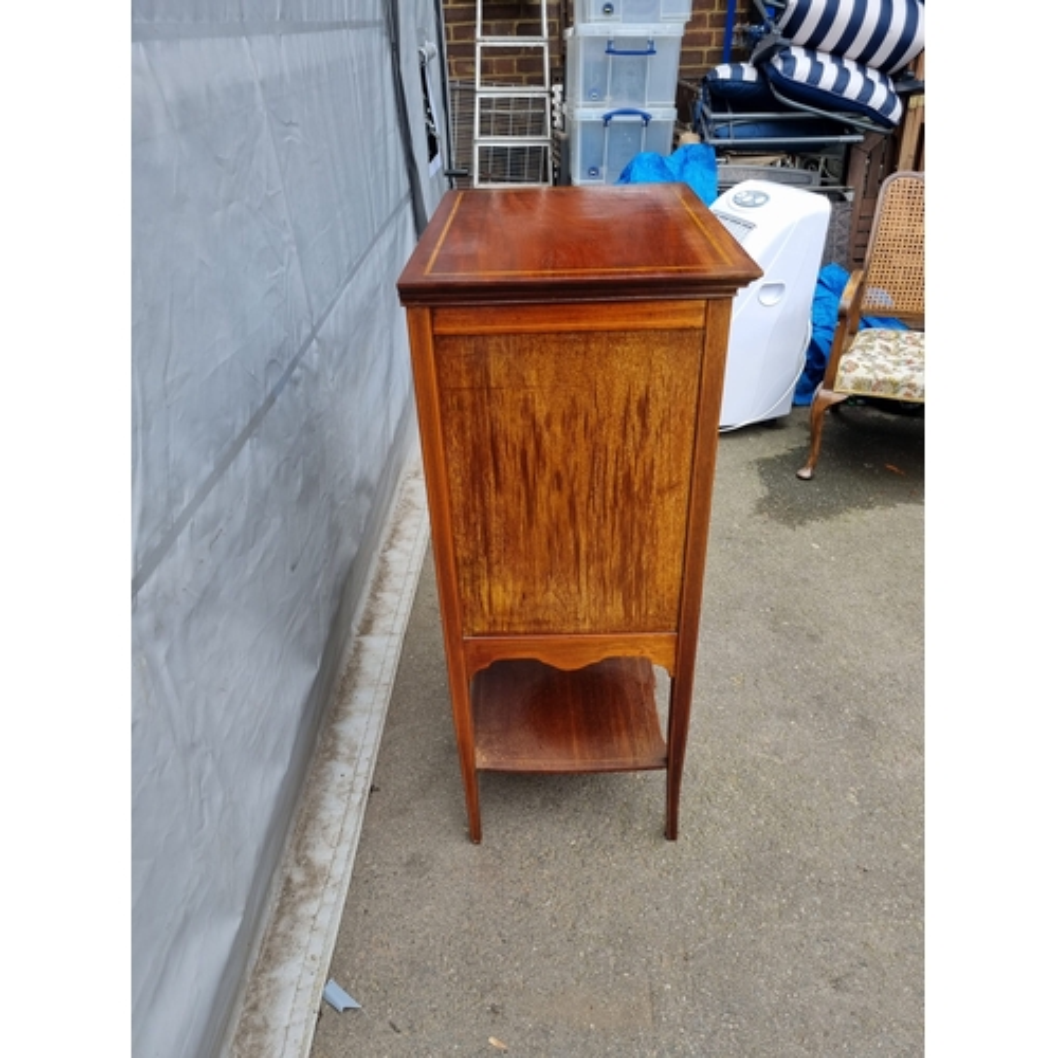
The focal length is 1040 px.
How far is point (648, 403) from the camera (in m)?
1.635
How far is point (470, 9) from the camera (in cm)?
411.4
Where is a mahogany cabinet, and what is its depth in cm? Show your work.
Pixel: (570, 464)
Edges: (563, 769), (576, 191)
Size in pixels = √((576 − 563)² + (769 − 191)²) = 578 px
True size ≈ 94.0 cm
Distance = focal length × true size ÷ size in pixels = 1040 × 94.0 ÷ 578 = 169.1 cm
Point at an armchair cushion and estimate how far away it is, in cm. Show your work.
Pixel: (883, 365)
Edges: (838, 371), (923, 360)
Size in pixels = √((923 − 838)² + (371 − 360)²) = 86 px
True size ≈ 23.9 cm
Distance = focal length × true size ÷ size in pixels = 1040 × 23.9 ÷ 86 = 289.0 cm
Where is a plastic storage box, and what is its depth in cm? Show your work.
Pixel: (623, 64)
Edges: (566, 68), (678, 60)
Size in pixels = √((678 − 566)² + (68 − 60)²) = 112 px
True size ≈ 40.2 cm
Distance = focal length × true size ÷ size in pixels = 1040 × 40.2 ÷ 112 = 373.3 cm
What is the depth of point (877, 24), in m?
3.508
